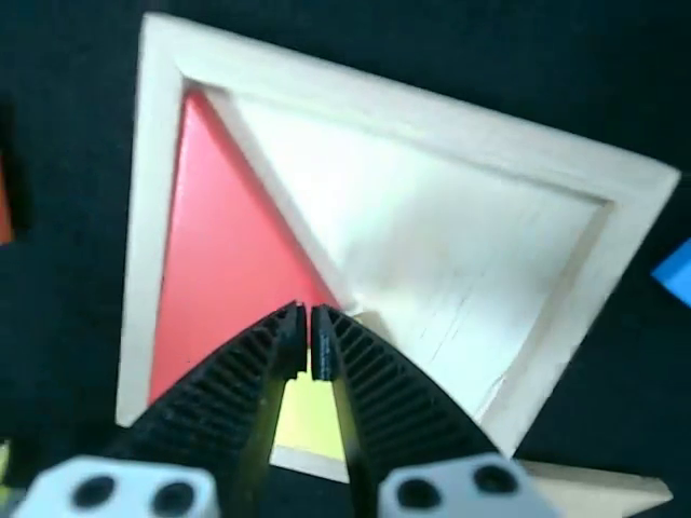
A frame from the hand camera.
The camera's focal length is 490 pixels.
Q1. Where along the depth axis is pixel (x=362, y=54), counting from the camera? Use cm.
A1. In this image, the depth of pixel (x=362, y=54) is roughly 11.2cm.

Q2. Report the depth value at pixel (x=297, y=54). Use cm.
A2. The camera is separated from pixel (x=297, y=54) by 11.1cm.

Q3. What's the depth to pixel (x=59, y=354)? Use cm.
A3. Looking through the camera, pixel (x=59, y=354) is about 15.6cm away.

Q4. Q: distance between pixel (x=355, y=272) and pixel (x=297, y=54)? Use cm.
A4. The estimated distance from pixel (x=297, y=54) to pixel (x=355, y=272) is 5.7cm.

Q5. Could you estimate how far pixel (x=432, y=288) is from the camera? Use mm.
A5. From the lens, pixel (x=432, y=288) is about 133mm away.

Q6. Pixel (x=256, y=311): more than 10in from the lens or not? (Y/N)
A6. N

